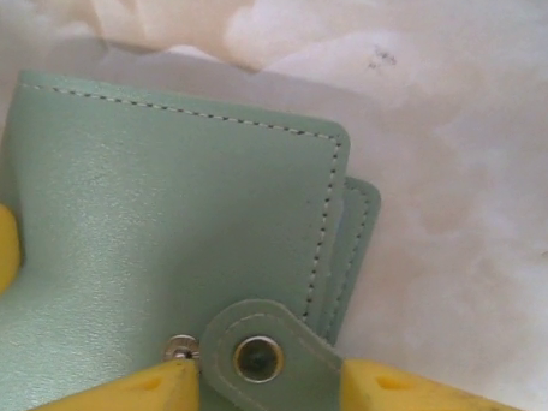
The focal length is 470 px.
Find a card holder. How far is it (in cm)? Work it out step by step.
Location: (166, 209)
Edges: (23, 260), (342, 313)
Span in pixels = sqrt((342 - 23)^2 + (313 - 260)^2) = 323 px
Physical span: about 6.8 cm
Distance from the camera = focal length * physical span / span in pixels = 470 * 6.8 / 323 = 9.9 cm
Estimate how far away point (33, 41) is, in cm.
10.9
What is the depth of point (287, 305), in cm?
9.4
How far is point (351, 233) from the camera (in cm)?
10.3
